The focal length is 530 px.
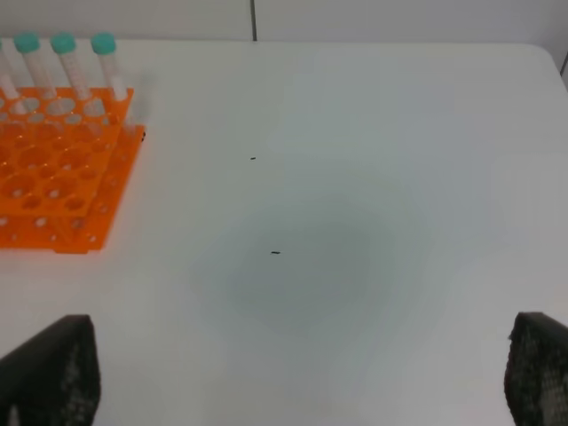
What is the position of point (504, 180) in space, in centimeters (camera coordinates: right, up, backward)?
(21.3, 3.5, -51.5)

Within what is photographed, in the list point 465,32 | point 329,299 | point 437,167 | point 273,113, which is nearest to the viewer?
point 329,299

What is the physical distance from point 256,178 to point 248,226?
0.207 ft

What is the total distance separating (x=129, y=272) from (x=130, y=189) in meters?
0.103

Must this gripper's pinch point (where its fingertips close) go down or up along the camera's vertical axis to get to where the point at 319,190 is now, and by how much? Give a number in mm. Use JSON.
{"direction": "up", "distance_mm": 56}

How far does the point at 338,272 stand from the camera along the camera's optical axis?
0.452 metres

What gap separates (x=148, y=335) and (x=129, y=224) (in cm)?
12.1

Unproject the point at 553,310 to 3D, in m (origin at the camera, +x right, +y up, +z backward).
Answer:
(0.210, -0.073, -0.419)

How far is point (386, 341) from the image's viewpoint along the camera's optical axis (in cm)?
40.7

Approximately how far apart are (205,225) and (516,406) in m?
0.397

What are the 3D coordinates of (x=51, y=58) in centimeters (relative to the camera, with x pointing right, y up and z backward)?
(-29.5, 20.2, -68.9)

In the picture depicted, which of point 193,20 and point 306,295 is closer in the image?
point 306,295

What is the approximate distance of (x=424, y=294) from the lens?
43.4 centimetres

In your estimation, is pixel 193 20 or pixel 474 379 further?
pixel 193 20

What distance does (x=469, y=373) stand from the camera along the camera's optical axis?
1.272 feet

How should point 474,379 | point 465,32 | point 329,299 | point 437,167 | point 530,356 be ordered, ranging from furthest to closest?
point 465,32, point 437,167, point 329,299, point 474,379, point 530,356

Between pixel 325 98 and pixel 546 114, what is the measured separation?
238mm

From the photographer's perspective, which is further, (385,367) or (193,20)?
(193,20)

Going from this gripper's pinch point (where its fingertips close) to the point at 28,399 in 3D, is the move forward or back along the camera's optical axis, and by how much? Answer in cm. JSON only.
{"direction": "back", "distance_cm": 2.9}

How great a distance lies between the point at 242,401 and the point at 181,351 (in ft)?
0.208

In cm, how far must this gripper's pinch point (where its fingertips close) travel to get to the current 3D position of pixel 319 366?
28.8

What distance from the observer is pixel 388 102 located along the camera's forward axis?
606mm

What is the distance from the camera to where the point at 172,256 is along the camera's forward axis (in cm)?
47.2

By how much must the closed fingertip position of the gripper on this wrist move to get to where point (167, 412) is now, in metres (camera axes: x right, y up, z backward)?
(-0.085, -0.106, -0.258)

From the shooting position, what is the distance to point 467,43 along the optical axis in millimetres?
680

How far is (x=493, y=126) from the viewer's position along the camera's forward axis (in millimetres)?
569

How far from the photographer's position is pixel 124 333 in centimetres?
42.2
